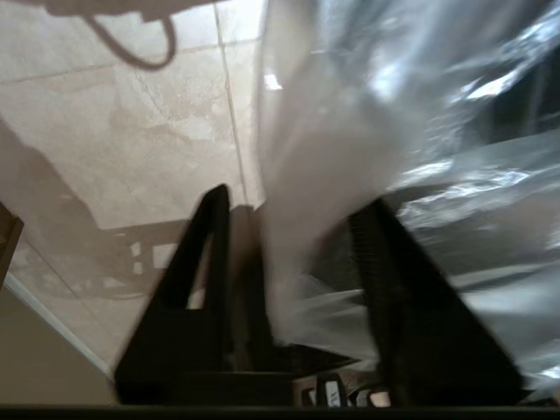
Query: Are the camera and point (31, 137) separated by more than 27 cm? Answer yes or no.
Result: yes
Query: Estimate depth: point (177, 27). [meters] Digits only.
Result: 0.348
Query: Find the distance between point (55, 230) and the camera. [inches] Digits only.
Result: 19.2
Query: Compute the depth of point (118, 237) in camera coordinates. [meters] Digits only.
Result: 0.524
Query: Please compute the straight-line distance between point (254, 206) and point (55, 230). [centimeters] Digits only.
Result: 27.0
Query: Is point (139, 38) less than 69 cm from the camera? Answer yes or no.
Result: yes
